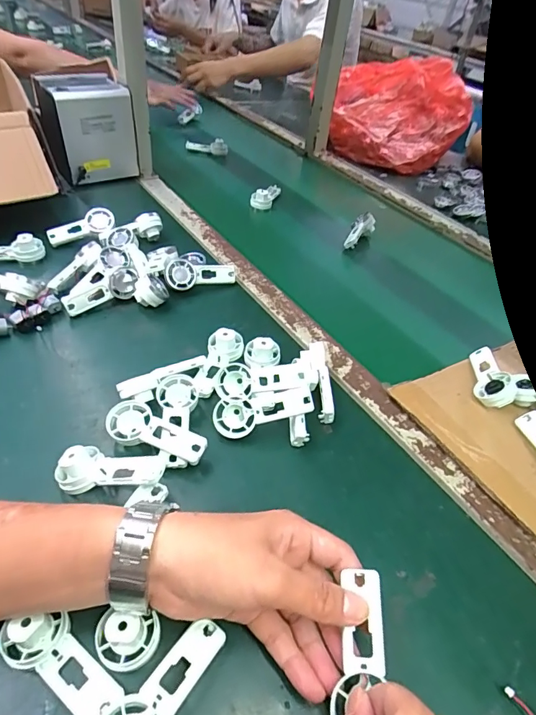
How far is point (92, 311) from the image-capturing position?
1.748 ft

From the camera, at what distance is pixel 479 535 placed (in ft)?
1.203

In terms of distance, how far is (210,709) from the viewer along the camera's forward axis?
27.3cm

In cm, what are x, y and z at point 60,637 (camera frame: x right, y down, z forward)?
(-13.5, 18.2, 28.5)

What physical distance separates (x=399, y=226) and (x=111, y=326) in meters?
0.631

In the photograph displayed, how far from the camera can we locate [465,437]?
438 millimetres

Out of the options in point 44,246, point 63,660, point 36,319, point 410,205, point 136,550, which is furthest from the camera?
point 410,205

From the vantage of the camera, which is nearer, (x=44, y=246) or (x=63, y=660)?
(x=63, y=660)

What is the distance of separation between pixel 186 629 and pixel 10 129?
677 millimetres

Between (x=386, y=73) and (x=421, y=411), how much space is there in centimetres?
101.2

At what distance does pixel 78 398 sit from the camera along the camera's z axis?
44.3cm

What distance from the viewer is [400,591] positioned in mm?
333

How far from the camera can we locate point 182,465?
0.382 meters

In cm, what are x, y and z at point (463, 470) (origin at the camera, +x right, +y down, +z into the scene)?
(18.4, 10.6, 41.1)

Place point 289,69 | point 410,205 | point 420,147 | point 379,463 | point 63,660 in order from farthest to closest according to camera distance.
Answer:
point 289,69 > point 420,147 > point 410,205 > point 379,463 > point 63,660

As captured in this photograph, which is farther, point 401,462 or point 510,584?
point 401,462

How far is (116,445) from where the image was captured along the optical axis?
0.406 meters

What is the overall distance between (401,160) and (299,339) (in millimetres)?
685

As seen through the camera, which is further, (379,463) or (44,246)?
(44,246)

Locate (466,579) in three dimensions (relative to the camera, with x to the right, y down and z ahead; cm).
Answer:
(15.4, 17.2, 34.0)

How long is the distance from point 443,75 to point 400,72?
4.93 inches

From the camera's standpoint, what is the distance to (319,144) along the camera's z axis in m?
1.079

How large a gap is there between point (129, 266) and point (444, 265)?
0.554 metres
